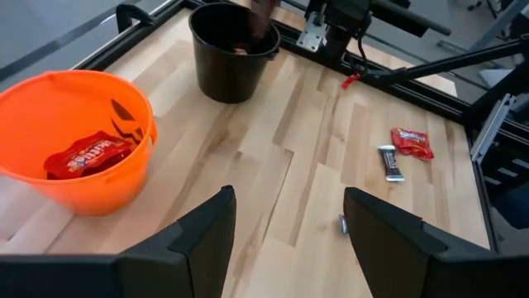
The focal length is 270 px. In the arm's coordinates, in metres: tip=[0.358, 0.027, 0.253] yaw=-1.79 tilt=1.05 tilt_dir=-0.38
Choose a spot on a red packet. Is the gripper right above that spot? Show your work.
Red packet: at (87, 156)
Where the gripper would land: below the image
Error right in the image ≈ -0.176 m
Error up in the image ≈ 0.139 m
Image right, in the arm's axes = (cos(yaw), sin(yaw)) = (cos(-1.79), sin(-1.79)) = (-0.217, -0.976)
Image up, in the arm's axes = (-sin(yaw), cos(yaw)) = (0.976, -0.217)
Move = error right × image right + error up × image up = -0.176 × (-0.217, -0.976) + 0.139 × (0.976, -0.217) = (0.174, 0.142) m
New position = tip + move = (0.358, 0.027) + (0.174, 0.142) = (0.532, 0.169) m
Distance to move = √(0.174² + 0.142²) = 0.225 m
Lined up (within 0.02 m)? 0.225 ≥ 0.02, so no
